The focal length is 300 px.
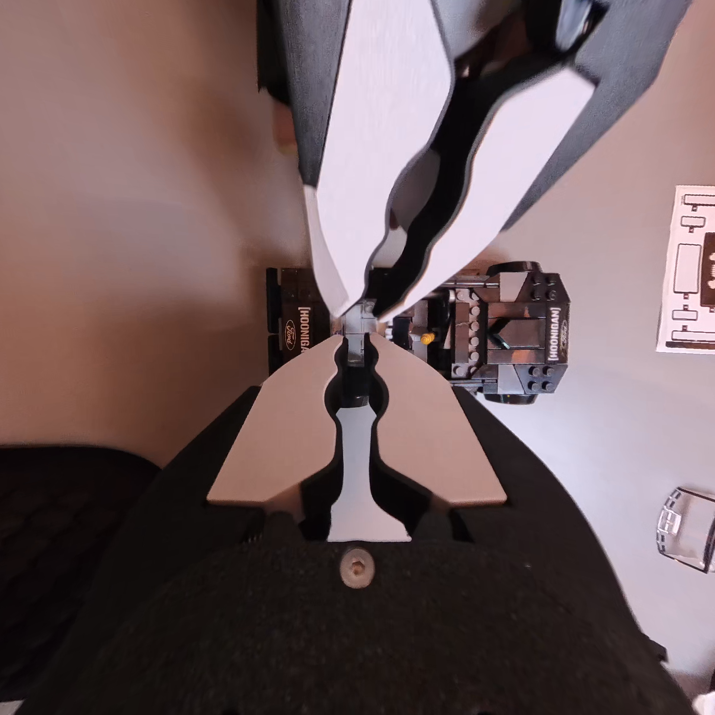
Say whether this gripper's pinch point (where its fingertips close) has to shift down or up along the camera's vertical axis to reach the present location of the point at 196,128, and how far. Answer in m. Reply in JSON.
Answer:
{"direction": "up", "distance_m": 0.117}

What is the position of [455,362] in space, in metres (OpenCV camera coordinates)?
(0.051, 0.002, 0.157)

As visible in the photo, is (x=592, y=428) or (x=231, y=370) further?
(x=592, y=428)

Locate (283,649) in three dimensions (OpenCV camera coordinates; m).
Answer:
(-0.010, 0.040, 0.041)

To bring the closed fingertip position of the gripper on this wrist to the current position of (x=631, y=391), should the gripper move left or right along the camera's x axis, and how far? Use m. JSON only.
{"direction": "right", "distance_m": 0.183}

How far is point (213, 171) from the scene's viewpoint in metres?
0.166

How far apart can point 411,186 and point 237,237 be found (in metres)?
0.101

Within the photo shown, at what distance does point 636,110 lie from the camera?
0.619ft

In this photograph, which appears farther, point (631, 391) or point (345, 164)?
point (631, 391)

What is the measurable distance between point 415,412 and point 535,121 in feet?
0.276

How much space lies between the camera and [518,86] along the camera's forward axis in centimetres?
7.3

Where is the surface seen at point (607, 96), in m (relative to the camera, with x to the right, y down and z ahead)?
(0.066, -0.069, 0.079)

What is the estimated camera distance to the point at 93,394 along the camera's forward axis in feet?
0.546

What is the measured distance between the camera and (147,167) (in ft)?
0.534

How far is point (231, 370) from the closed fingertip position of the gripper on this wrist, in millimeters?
80

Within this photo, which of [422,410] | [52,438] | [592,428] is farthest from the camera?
[592,428]

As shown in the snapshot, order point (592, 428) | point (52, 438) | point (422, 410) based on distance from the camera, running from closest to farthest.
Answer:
point (422, 410)
point (52, 438)
point (592, 428)

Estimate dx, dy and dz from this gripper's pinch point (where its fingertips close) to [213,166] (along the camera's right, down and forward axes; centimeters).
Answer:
(-8.0, -9.8, 2.2)

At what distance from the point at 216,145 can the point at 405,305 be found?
0.474ft

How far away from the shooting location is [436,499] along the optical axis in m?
0.064

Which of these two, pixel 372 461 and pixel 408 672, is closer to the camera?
pixel 408 672

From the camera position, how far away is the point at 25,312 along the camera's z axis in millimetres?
161

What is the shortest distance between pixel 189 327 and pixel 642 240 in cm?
28.7

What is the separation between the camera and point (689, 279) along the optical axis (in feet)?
0.647

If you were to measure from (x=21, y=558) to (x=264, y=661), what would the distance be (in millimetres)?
196

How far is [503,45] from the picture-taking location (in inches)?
3.25

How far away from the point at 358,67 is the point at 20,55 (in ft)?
0.710
